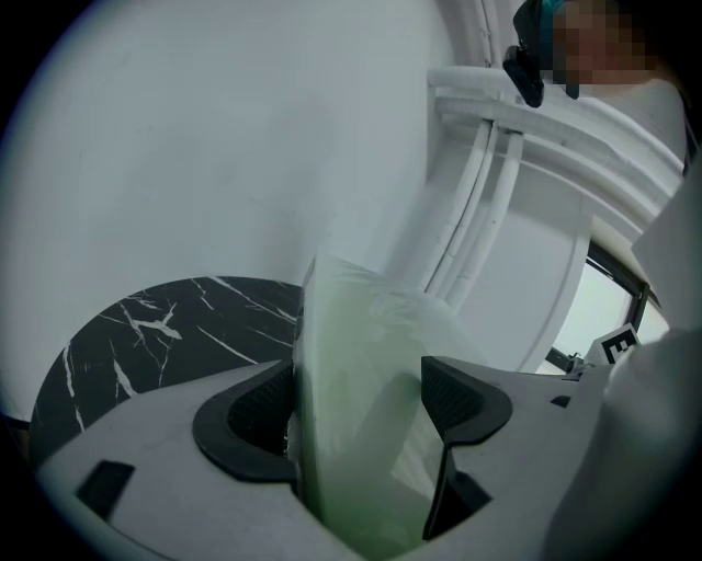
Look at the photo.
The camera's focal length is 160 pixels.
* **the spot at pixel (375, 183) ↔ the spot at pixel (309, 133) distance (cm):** 35.4
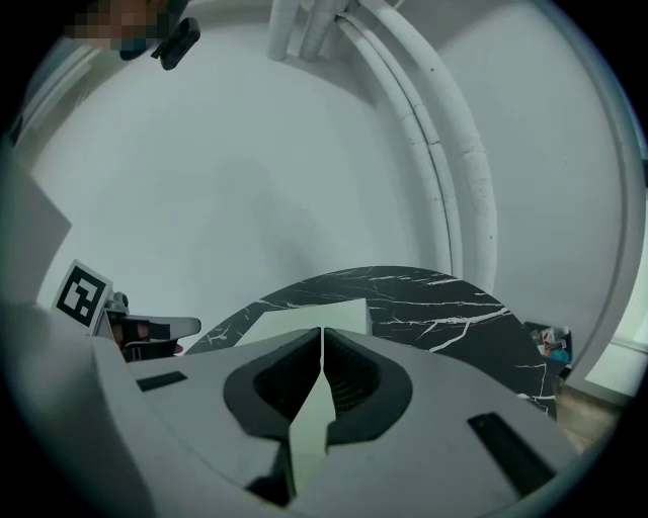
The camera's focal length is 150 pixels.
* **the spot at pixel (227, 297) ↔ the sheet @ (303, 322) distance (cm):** 48.6
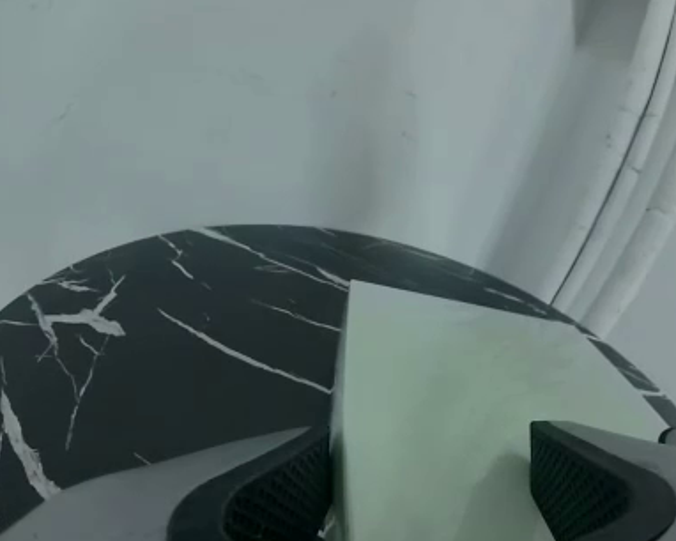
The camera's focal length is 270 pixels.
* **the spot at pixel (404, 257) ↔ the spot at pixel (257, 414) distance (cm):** 35.8
